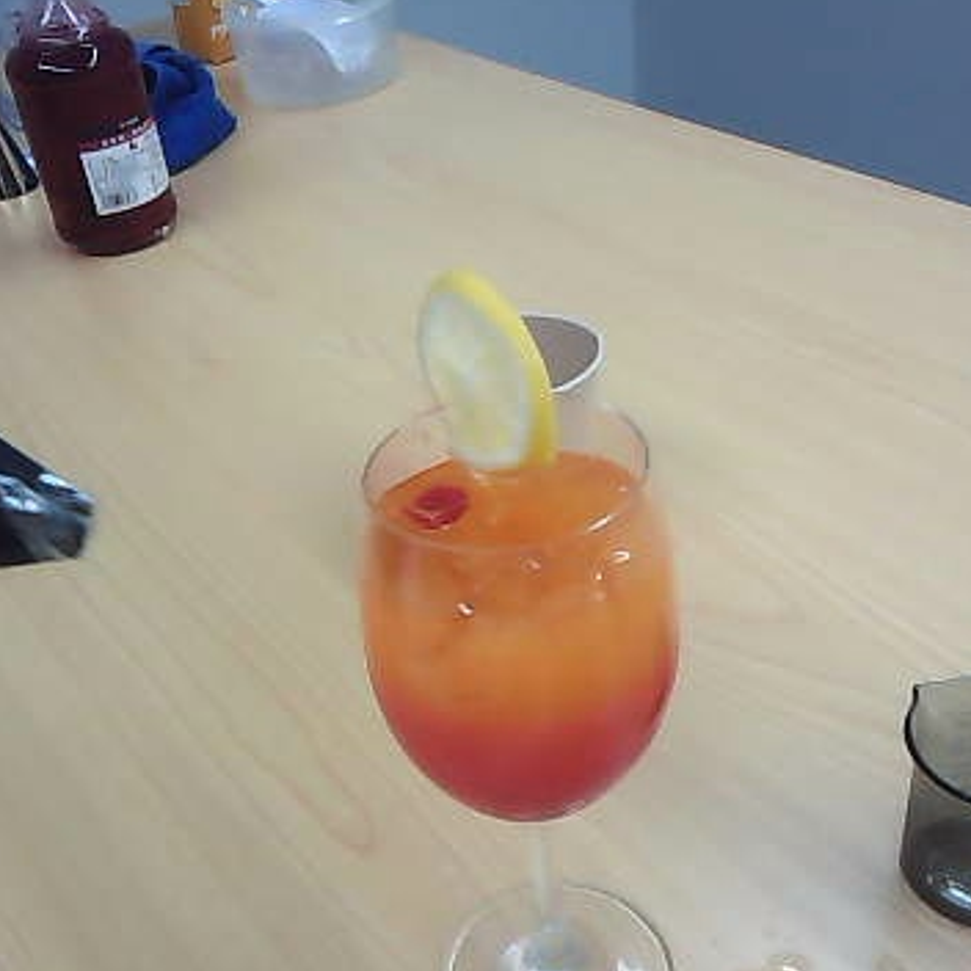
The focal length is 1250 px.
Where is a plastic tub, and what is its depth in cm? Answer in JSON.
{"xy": [304, 39], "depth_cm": 107.6}
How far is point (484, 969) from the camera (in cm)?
40.8
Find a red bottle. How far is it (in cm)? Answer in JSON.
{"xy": [92, 111], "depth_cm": 83.3}
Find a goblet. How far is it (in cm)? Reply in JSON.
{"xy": [522, 627], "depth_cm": 26.6}
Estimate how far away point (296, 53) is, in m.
1.086
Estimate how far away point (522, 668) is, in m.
0.270
